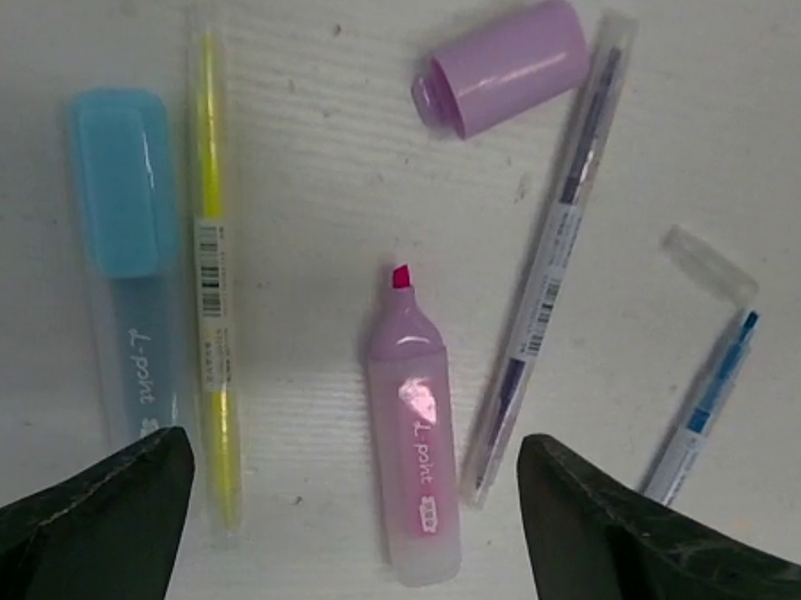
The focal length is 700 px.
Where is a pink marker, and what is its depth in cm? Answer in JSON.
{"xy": [413, 442], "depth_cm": 21.2}
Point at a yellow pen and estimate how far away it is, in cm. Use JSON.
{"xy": [214, 273], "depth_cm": 19.3}
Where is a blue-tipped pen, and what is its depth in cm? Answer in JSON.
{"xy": [705, 401], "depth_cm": 24.0}
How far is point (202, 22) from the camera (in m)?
0.178
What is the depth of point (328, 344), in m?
0.210
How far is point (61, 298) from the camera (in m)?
0.190
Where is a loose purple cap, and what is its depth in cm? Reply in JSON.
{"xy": [502, 66], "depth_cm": 18.1}
